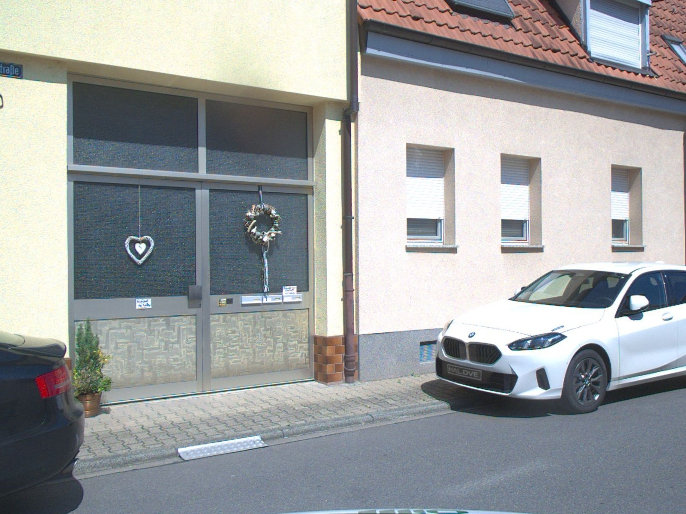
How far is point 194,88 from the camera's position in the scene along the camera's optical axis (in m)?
7.69

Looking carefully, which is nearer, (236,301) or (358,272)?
(236,301)

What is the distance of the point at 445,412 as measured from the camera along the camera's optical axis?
23.9 ft

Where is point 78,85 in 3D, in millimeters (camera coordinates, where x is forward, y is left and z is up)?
(7179, 2694, 1669)

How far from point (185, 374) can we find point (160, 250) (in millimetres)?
1325

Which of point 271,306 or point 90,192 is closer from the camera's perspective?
point 90,192

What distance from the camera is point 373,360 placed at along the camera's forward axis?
341 inches

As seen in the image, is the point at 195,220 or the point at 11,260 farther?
the point at 195,220

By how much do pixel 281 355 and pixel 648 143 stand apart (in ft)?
24.7

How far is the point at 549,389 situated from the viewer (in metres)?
6.79

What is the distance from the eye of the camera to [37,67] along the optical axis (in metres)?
6.69

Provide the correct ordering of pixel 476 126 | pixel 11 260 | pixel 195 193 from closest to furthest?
pixel 11 260
pixel 195 193
pixel 476 126

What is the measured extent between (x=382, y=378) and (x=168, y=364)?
2607mm

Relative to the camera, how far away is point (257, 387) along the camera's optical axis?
8155mm

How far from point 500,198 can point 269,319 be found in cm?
379

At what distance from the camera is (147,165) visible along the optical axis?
7.53 meters

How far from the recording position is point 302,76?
808 centimetres

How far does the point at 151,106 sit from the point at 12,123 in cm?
148

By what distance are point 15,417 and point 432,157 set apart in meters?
6.68

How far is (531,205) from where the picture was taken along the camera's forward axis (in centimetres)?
1053

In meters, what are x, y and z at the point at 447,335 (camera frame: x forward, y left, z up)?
(7.66, -1.17, -0.84)

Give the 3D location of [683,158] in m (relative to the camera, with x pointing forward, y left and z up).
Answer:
(12.23, -6.15, 1.70)

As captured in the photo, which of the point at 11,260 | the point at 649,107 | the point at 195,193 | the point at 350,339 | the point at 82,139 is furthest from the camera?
the point at 649,107
